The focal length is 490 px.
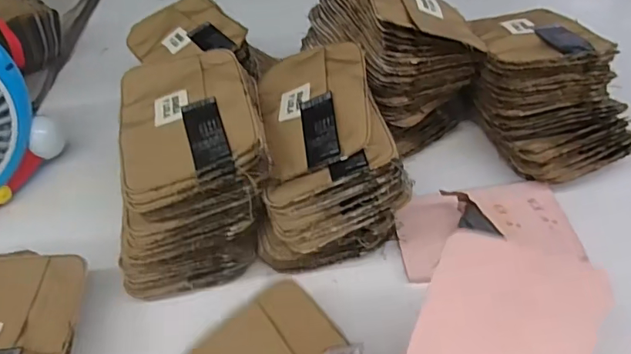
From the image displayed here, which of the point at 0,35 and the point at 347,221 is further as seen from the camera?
the point at 0,35

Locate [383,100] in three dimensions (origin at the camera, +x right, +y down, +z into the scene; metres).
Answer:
(0.077, -0.087, 0.561)

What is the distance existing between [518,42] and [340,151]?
0.896ft

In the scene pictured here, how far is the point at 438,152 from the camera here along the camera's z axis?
0.624 m

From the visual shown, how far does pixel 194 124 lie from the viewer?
1.540ft

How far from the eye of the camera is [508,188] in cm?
55.3

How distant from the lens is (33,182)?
665mm

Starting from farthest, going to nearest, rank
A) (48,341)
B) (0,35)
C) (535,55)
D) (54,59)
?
(54,59) > (0,35) > (535,55) > (48,341)

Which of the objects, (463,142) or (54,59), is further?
(54,59)

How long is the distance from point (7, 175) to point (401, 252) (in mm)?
498

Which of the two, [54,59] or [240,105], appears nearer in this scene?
[240,105]

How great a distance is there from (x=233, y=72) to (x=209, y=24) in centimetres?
17.7

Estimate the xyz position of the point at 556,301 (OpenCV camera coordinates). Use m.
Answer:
(0.163, 0.084, 0.333)

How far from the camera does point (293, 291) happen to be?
0.441 meters

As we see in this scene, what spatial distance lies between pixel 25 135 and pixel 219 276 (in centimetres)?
34.5

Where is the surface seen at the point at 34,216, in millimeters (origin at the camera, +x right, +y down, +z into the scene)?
(-370, 52, 651)

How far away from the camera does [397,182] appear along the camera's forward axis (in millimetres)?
445

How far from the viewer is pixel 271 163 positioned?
479 millimetres

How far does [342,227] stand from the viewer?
44.6 centimetres

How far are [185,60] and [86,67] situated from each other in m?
0.428

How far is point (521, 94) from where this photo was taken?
1.738 feet

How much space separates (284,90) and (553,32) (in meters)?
0.314

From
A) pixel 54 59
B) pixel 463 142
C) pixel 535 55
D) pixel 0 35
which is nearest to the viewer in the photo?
pixel 535 55
